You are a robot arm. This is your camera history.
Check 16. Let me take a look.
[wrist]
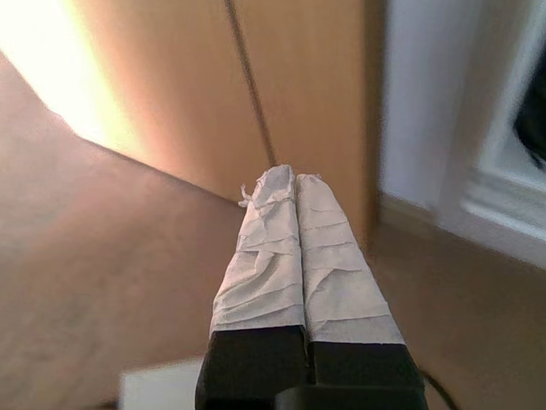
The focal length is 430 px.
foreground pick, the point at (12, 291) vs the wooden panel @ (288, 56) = the wooden panel @ (288, 56)
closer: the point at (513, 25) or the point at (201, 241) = the point at (513, 25)
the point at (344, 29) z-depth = 16.4 in
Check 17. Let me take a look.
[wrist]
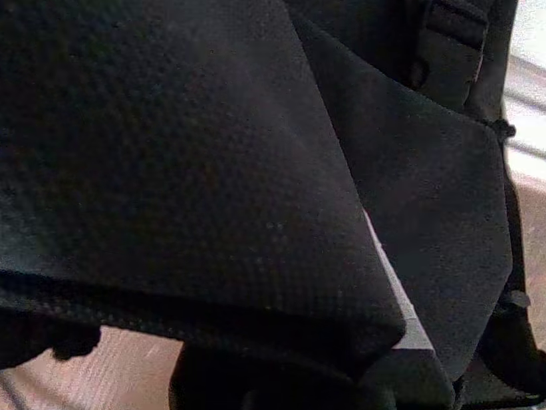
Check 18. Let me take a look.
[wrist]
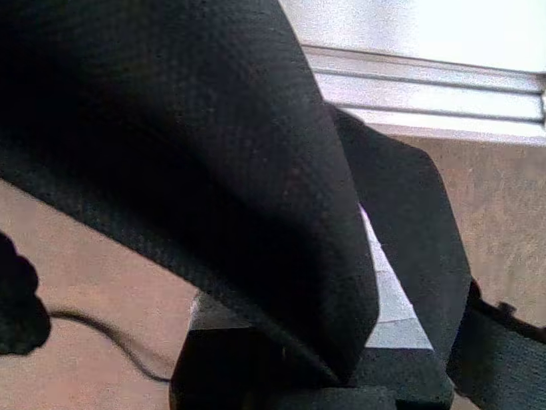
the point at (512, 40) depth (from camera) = 25.9 in
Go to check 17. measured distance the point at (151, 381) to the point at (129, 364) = 1.3 in
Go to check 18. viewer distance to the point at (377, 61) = 23.4 in
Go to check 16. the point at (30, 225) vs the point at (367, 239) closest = the point at (367, 239)
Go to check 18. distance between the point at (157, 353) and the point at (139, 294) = 3.5 in
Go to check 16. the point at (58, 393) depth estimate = 29.8 in
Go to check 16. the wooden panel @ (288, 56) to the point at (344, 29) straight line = 3.4 in
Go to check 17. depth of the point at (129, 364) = 16.8 in
